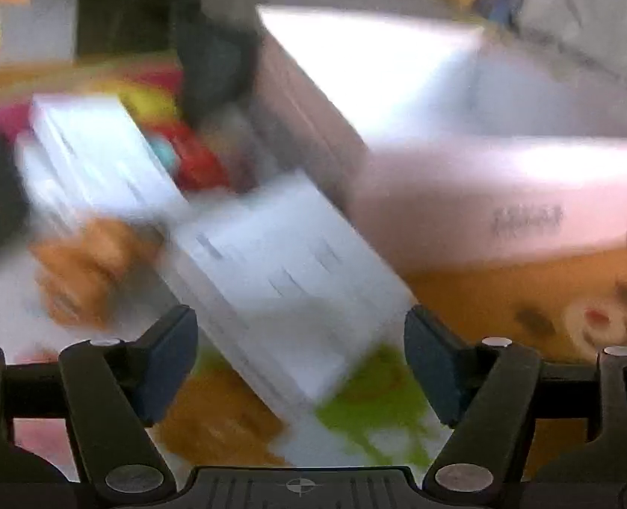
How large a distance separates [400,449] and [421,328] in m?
0.075

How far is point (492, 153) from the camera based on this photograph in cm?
23.4

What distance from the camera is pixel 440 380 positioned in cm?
11.5

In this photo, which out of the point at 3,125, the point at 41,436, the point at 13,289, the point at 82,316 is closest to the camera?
the point at 41,436

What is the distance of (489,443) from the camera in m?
0.072

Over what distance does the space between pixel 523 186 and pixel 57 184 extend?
0.707ft

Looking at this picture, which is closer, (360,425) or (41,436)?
(41,436)

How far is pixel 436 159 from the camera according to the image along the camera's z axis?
8.93 inches

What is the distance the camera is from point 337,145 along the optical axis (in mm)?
228

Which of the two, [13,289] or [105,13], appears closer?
[13,289]

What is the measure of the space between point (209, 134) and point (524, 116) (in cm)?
22.8

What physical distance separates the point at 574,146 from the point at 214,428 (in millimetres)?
207

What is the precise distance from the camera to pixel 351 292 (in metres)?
0.198

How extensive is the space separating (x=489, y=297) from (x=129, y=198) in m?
0.167

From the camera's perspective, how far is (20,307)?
19.8cm

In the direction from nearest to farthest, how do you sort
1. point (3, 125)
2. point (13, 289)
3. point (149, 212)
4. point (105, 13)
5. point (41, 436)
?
point (41, 436), point (13, 289), point (149, 212), point (3, 125), point (105, 13)

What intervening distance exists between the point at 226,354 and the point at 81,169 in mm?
108

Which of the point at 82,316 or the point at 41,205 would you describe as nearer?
the point at 82,316

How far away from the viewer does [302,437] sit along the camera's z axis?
0.590ft

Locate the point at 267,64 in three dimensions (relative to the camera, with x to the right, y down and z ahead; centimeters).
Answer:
(-2.7, -11.2, 31.5)

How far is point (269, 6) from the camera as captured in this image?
3.607ft

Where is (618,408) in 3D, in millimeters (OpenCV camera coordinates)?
(46, 25, 74)

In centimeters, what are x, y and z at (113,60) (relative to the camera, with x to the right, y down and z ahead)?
(-16.3, -15.4, 41.3)
